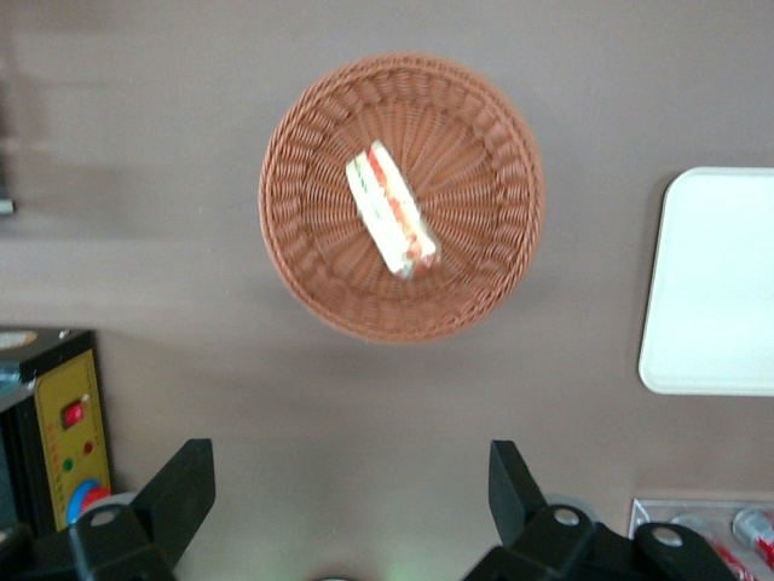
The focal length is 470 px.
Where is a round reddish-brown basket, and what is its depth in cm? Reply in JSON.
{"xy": [292, 254], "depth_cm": 51.4}
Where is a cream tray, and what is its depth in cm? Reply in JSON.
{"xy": [714, 279], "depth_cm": 54.1}
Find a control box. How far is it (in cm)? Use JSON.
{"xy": [61, 424], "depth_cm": 52.3}
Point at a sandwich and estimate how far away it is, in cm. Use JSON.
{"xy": [390, 212], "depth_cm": 44.1}
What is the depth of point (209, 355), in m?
0.586
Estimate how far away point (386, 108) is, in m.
0.499
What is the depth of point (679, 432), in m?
0.592
